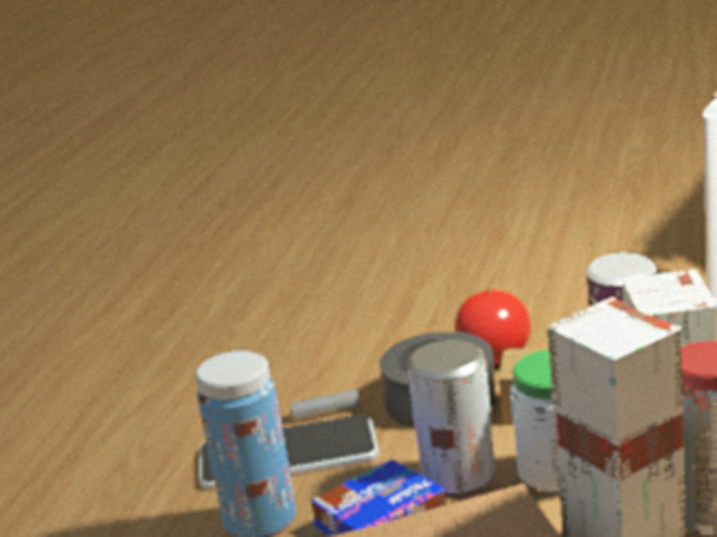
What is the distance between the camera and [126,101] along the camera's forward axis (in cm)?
242.4

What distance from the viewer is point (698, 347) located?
1.041m

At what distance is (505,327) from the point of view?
1.338 meters

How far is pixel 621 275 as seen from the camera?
1.251 metres

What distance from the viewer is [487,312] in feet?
4.404

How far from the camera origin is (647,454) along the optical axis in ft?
3.261

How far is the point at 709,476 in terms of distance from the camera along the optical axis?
1.033m

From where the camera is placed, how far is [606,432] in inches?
38.57

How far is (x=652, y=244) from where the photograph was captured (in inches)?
63.20
